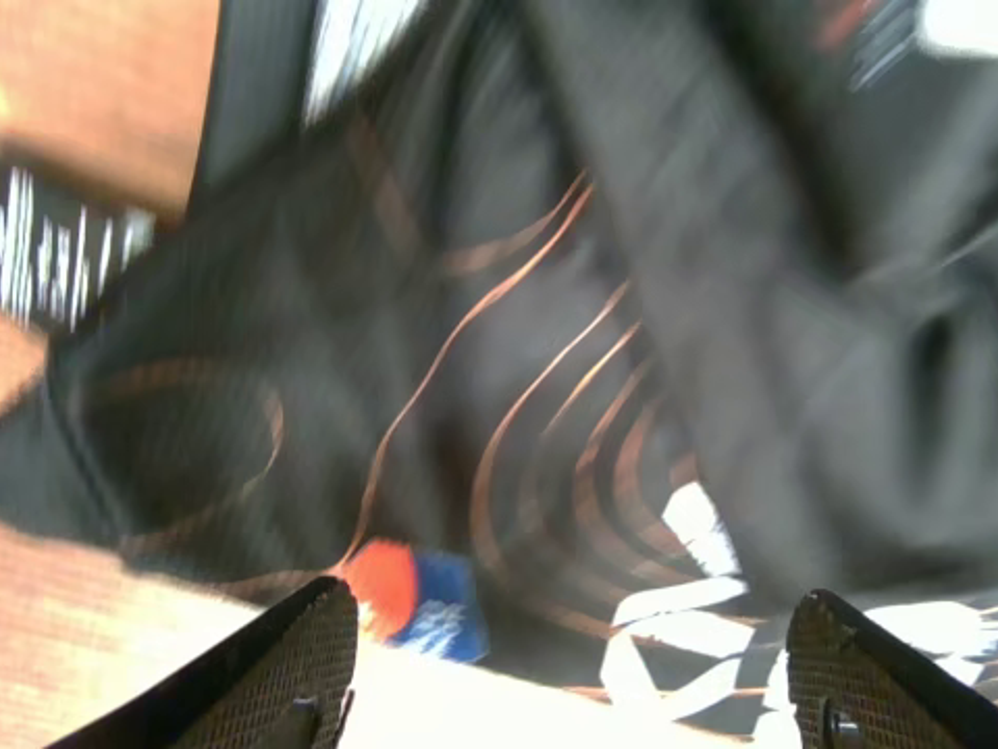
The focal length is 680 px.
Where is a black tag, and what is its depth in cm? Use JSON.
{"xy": [57, 240], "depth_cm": 12.4}
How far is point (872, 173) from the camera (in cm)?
13.9
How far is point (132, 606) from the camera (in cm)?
14.4
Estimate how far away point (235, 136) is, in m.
0.123
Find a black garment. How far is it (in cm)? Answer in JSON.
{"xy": [855, 304], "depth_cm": 14.7}
